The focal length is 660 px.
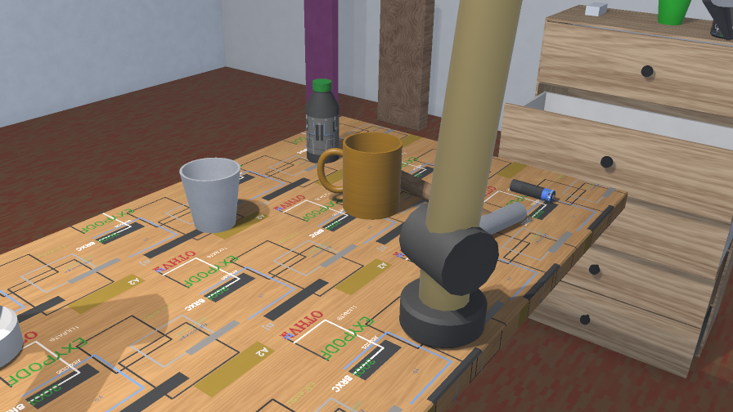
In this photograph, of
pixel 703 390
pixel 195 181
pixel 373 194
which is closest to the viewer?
pixel 195 181

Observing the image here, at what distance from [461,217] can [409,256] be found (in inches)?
3.06

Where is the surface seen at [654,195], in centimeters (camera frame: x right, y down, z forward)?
(65.1, -2.3, 149.1)

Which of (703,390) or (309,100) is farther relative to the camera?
(703,390)

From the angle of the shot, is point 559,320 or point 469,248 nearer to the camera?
point 469,248

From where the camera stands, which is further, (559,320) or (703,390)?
(559,320)

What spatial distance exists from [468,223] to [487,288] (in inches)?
6.57

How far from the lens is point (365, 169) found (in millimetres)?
875

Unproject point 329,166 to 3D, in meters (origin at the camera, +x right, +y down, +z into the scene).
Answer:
(-0.060, -0.064, 1.070)

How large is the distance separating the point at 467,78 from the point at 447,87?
27mm

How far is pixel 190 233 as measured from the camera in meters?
0.864

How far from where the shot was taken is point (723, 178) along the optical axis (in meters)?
1.393

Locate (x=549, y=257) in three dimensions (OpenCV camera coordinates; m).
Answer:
(0.229, 0.064, 0.826)

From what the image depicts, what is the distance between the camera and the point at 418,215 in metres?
0.657

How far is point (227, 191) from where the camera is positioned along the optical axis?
0.841m

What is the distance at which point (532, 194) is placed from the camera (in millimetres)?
970

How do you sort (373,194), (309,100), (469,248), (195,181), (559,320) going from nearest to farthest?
1. (469,248)
2. (195,181)
3. (373,194)
4. (309,100)
5. (559,320)

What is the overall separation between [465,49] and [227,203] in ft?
1.356

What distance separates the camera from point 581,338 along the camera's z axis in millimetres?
1855

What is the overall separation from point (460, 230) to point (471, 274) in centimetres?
4.7

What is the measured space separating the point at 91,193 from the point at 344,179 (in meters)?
2.042

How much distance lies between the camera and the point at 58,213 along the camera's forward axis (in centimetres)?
248.4

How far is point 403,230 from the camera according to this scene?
2.177 feet
